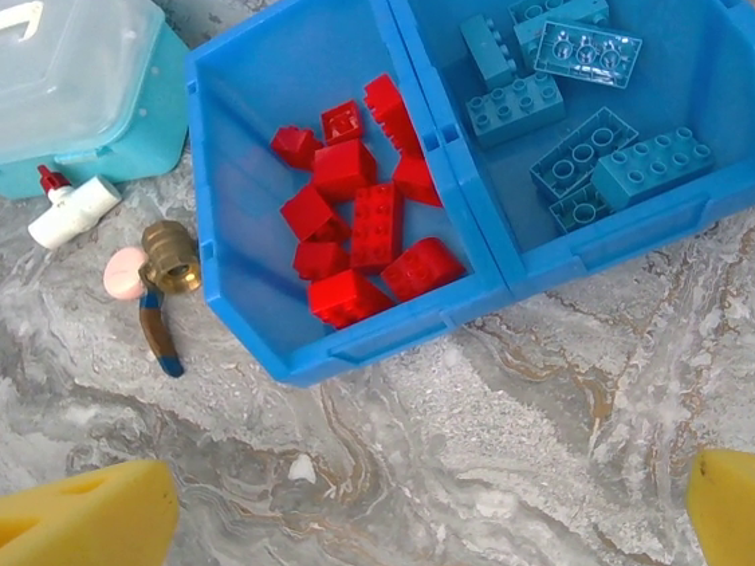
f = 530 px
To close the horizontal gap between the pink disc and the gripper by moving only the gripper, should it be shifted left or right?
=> left
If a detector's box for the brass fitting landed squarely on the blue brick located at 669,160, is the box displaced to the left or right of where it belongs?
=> right
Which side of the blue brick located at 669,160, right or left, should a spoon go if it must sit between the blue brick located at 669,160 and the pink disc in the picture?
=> left
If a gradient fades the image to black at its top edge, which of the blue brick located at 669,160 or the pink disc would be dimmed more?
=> the blue brick
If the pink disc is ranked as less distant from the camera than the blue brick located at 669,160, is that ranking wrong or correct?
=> wrong
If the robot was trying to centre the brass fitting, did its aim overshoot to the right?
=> yes
